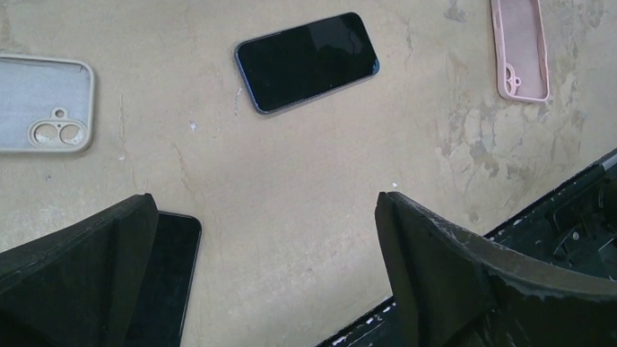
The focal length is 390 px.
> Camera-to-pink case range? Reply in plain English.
About 49.3 cm from the camera.
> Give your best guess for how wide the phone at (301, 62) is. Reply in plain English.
About 7.1 cm.
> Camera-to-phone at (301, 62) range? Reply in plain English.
Depth: 37.6 cm.
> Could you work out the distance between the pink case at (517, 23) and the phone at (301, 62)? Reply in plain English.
Looks like 31.5 cm.
